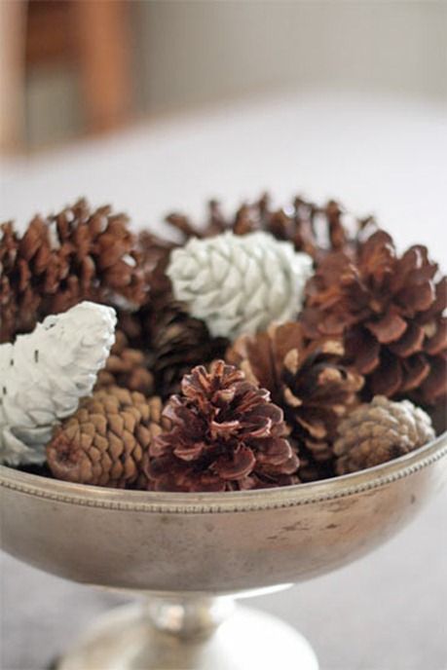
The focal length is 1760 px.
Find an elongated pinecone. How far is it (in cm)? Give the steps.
Pixel: (279, 224)
Opposite edges: (167, 218), (369, 222)
Apparent span = sqrt((369 - 167)^2 + (222 - 218)^2) = 202 px
True span ≈ 9.6 cm
Depth = focal length * true span / apparent span = 1760 * 9.6 / 202 = 83.6 cm
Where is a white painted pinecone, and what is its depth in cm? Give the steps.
Pixel: (239, 280)
Opposite edges: (170, 279), (305, 282)
Apparent span = sqrt((305 - 170)^2 + (282 - 279)^2) = 135 px
True span ≈ 6.0 cm
Depth = focal length * true span / apparent span = 1760 * 6.0 / 135 = 78.2 cm
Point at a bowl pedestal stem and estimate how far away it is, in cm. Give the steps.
Pixel: (190, 639)
Opposite edges: (81, 639), (309, 645)
Apparent span = sqrt((309 - 81)^2 + (645 - 639)^2) = 228 px
True span ≈ 10.4 cm
Depth = focal length * true span / apparent span = 1760 * 10.4 / 228 = 80.3 cm
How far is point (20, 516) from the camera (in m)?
0.707
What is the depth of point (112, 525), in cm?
68.7
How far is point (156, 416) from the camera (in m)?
0.735
